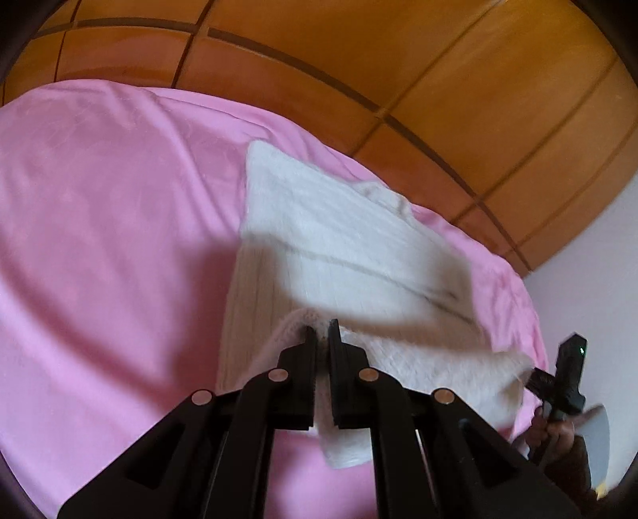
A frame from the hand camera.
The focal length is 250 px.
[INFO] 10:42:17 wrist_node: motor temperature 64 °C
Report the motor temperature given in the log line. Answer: The motor temperature is 64 °C.
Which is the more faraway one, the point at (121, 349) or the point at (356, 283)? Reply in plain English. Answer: The farther one is the point at (356, 283).
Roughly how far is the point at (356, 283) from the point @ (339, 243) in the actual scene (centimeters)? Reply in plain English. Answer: Around 4.8 centimeters, point to point.
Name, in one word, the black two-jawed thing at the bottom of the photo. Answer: Gripper
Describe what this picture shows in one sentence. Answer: A black two-jaw gripper holds part of a cream knit item lying on a pink sheet, with tan panels behind it and a hand holding another black device at the right.
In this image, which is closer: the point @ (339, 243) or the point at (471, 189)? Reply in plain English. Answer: The point @ (339, 243) sits closer.
